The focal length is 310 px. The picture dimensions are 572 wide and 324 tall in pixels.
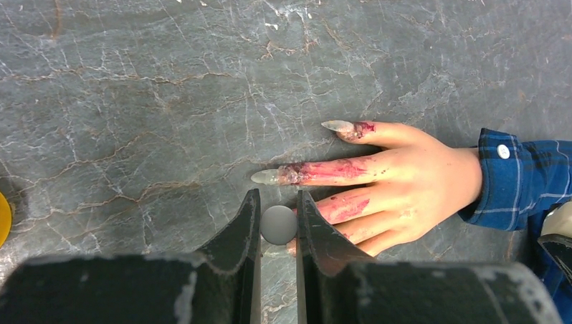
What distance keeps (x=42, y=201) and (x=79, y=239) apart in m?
0.02

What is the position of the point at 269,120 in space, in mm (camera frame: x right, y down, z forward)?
(-10, -26, 191)

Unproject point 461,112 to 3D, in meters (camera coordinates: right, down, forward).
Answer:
(0.182, -0.051, 0.319)

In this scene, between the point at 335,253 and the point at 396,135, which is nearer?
the point at 335,253

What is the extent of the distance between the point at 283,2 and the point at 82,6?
115 mm

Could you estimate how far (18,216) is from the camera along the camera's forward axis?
125 mm

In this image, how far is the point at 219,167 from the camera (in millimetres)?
173

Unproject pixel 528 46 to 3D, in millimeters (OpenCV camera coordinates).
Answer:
(342, -163, 431)

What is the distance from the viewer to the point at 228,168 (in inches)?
6.91

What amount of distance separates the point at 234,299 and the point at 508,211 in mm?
287

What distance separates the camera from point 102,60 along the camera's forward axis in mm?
143

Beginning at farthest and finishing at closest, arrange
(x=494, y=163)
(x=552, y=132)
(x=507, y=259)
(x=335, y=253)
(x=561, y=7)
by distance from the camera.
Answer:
(x=561, y=7), (x=552, y=132), (x=507, y=259), (x=494, y=163), (x=335, y=253)

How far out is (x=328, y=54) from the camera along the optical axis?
0.22 meters

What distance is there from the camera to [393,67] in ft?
0.85

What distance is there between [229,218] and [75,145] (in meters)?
0.08

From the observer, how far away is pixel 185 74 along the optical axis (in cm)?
16.4

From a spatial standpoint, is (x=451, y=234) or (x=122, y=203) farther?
(x=451, y=234)

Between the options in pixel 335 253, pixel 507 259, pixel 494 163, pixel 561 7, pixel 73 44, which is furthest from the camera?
pixel 561 7

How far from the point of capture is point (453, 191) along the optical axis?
0.750 ft

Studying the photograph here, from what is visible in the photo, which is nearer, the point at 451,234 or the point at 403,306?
the point at 403,306

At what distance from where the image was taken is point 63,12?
0.14 metres

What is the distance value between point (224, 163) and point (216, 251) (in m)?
0.10

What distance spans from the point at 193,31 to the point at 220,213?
10.0 cm
